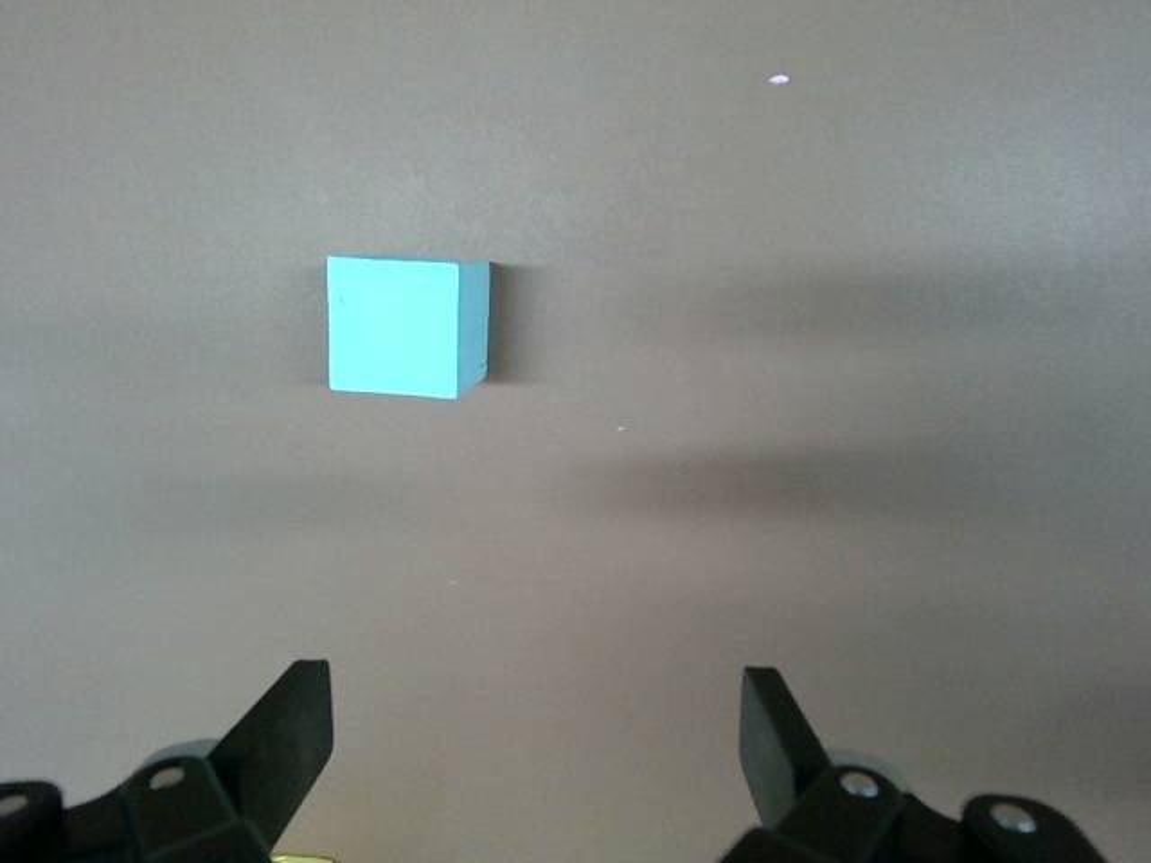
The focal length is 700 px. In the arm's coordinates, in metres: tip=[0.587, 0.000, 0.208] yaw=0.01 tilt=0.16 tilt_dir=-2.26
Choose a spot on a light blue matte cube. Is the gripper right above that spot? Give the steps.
Light blue matte cube: at (405, 319)
Where the gripper would land: (603, 471)
Gap right in the image ~ -0.080 m
Gap up in the image ~ 0.084 m
Image right, in the arm's axes = (cos(yaw), sin(yaw)) = (cos(0.01), sin(0.01)) = (1.000, 0.010)
Image up, in the arm's axes = (-sin(yaw), cos(yaw)) = (-0.010, 1.000)
Move = gap right * image right + gap up * image up = -0.080 * (1.000, 0.010) + 0.084 * (-0.010, 1.000) = (-0.081, 0.083) m
New position = tip + move = (0.587, 0.000) + (-0.081, 0.083) = (0.506, 0.083) m
Distance to move = sqrt((-0.081)**2 + 0.083**2) = 0.116 m
Lined up (within 0.02 m)? 0.116 >= 0.02, so no
